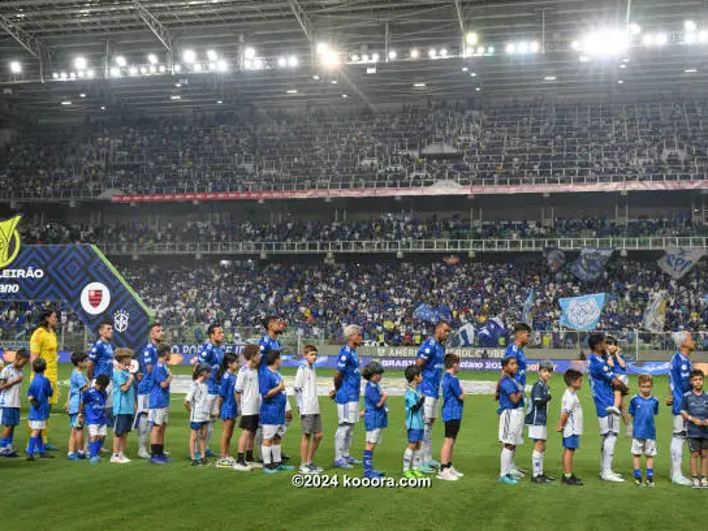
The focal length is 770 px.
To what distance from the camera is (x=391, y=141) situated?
51.2 m

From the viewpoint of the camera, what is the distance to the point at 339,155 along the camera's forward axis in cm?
5089

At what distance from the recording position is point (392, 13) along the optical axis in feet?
133

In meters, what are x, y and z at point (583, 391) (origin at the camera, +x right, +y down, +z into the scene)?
(7.82, 4.28, 26.05)

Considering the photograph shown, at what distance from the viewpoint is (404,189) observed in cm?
4728

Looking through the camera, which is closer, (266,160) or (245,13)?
(245,13)

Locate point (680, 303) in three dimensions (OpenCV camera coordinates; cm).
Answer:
(1763, 208, 4132)

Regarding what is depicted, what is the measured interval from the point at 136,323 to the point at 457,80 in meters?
34.8

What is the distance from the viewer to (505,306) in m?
42.9

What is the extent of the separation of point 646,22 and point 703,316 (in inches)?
639

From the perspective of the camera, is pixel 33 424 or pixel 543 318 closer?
pixel 33 424

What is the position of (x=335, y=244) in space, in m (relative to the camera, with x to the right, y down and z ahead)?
(-1.20, -1.36, 48.70)

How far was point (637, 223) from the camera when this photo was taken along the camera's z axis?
46390 millimetres

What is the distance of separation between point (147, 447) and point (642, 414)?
8.42 meters

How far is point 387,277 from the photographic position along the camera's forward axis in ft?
158

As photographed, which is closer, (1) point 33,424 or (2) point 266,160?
(1) point 33,424

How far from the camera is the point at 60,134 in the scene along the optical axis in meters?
58.9

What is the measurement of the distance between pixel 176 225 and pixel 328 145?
1241cm

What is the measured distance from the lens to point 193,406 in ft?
40.2

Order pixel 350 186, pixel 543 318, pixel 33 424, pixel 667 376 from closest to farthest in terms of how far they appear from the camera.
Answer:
pixel 33 424
pixel 667 376
pixel 543 318
pixel 350 186

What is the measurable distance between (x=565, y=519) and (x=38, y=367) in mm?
8479

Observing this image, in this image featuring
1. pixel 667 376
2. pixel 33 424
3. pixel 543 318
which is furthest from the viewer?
pixel 543 318

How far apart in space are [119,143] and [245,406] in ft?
159
